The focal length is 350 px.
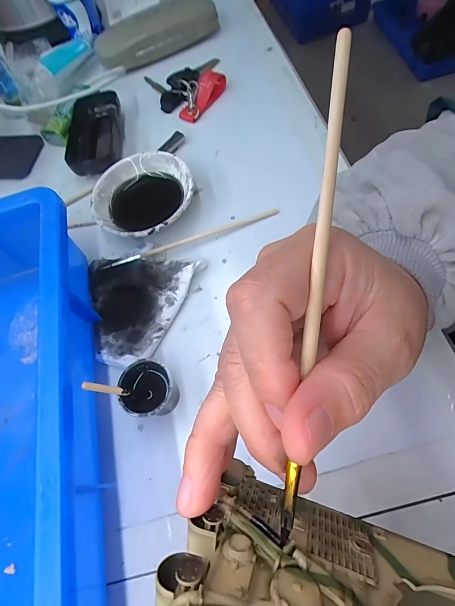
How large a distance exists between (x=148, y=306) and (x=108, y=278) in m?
0.044

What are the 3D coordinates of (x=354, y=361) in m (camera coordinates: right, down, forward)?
(0.038, 0.018, 0.105)

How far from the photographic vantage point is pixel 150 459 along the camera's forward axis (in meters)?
0.242

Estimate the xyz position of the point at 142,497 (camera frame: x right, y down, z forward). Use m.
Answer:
(-0.057, 0.129, 0.232)

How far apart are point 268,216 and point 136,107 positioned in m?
0.228

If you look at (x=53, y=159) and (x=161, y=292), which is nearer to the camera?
(x=161, y=292)

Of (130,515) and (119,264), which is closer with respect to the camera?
(130,515)

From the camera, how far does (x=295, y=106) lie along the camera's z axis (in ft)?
1.213

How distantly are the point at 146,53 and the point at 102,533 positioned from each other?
0.496 metres

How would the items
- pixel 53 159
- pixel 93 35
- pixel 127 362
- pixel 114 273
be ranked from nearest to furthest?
pixel 127 362, pixel 114 273, pixel 53 159, pixel 93 35

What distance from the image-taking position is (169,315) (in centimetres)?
27.9

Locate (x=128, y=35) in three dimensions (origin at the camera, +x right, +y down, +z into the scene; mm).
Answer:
(-119, -322, 418)

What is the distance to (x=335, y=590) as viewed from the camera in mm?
99

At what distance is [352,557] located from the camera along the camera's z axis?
0.115 metres

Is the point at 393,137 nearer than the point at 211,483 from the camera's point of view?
No

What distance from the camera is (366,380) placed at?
101 millimetres

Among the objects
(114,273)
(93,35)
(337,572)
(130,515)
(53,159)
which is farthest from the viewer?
(93,35)

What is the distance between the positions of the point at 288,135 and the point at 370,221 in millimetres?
233

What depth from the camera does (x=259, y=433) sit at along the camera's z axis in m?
0.110

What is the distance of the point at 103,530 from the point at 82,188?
309 millimetres

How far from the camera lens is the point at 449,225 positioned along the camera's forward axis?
171 millimetres

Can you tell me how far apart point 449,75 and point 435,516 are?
192.5 cm

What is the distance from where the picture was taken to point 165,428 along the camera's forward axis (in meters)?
0.249
